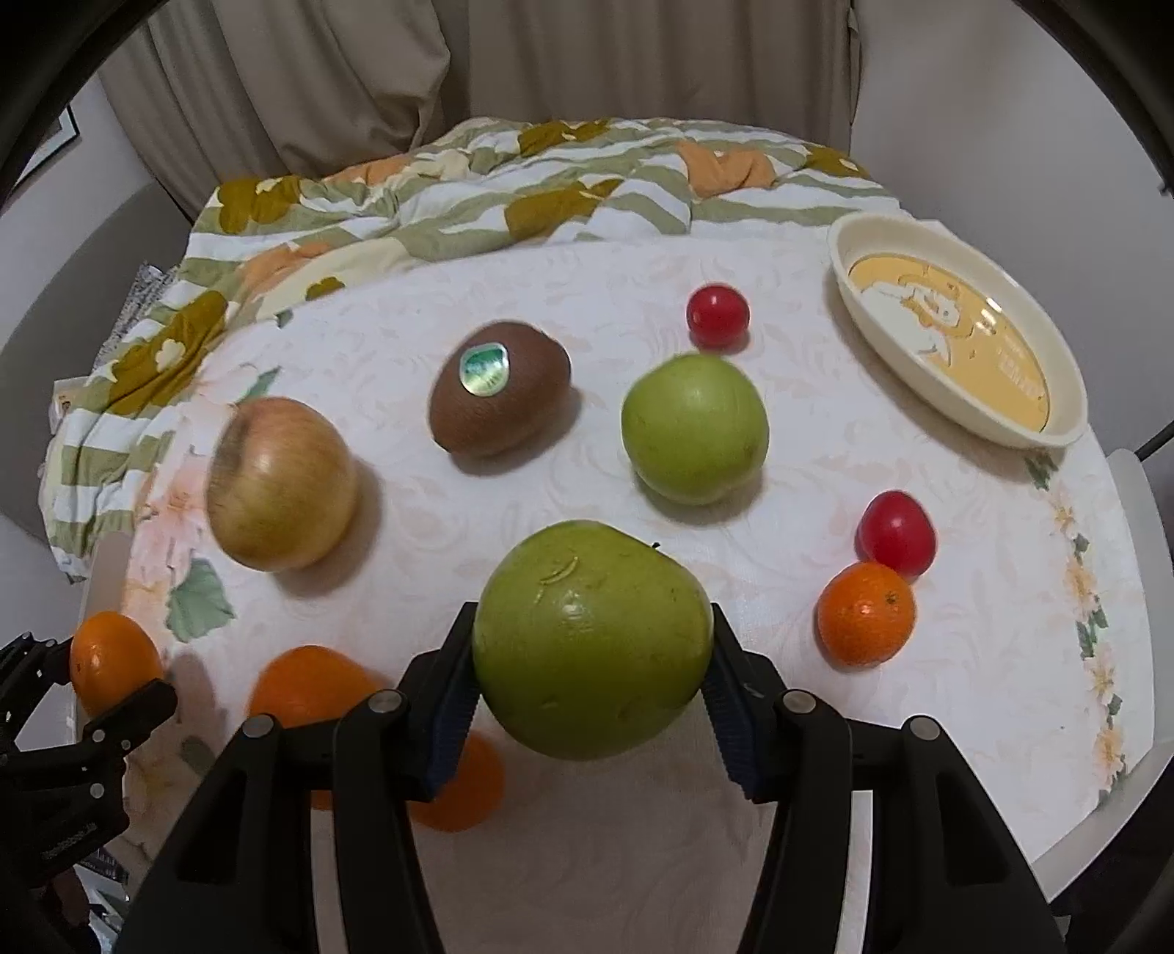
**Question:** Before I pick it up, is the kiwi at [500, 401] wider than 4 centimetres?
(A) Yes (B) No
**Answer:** A

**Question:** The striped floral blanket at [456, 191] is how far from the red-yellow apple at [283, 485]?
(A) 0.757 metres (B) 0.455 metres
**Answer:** A

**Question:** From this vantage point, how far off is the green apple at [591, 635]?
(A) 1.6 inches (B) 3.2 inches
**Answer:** B

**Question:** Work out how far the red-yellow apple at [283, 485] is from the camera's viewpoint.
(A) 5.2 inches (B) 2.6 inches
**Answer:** A

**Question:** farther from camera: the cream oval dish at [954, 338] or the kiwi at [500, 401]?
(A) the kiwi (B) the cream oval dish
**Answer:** B

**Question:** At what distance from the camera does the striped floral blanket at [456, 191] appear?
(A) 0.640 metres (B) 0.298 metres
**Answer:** A

